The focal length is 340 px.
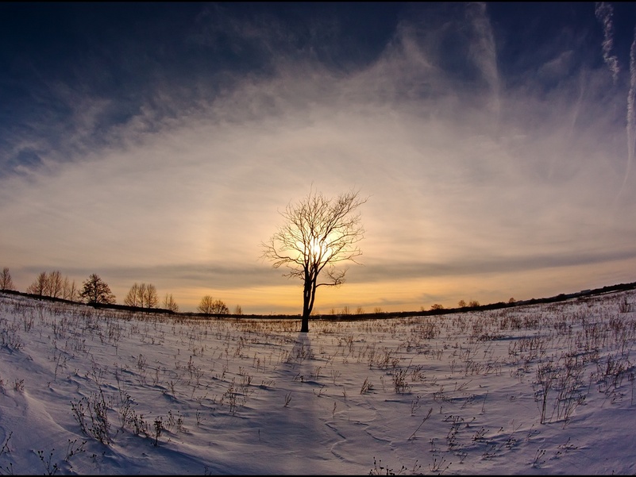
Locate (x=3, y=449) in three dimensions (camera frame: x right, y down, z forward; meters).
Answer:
(-4.17, 2.81, 4.44)

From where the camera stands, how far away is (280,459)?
491 centimetres

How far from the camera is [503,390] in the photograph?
7640mm

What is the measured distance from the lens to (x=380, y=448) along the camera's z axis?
17.7 ft

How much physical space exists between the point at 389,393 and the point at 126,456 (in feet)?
17.5

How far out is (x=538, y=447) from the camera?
17.1ft

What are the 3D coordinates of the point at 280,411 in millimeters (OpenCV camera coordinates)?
(-723, 3341, 6535)

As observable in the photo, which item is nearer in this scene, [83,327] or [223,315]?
[83,327]

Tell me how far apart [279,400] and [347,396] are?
1513 millimetres

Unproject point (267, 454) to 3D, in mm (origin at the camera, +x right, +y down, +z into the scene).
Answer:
(-758, 3214, 5038)

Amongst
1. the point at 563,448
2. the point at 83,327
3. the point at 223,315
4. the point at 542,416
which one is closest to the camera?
the point at 563,448

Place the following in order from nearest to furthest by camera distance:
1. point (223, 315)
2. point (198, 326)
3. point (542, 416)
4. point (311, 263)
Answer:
point (542, 416), point (198, 326), point (311, 263), point (223, 315)

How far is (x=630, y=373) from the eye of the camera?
7.26 metres

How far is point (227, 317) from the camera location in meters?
47.0

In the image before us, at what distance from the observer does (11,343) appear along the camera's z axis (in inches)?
310

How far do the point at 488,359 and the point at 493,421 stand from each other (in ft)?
16.4

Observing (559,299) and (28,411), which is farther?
(559,299)

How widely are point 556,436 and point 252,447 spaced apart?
15.5 ft

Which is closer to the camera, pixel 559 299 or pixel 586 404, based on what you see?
pixel 586 404

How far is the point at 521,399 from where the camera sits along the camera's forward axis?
704 centimetres

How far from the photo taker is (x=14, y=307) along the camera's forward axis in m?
15.1

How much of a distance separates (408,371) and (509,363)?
9.98 ft

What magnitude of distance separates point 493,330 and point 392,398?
40.3 ft
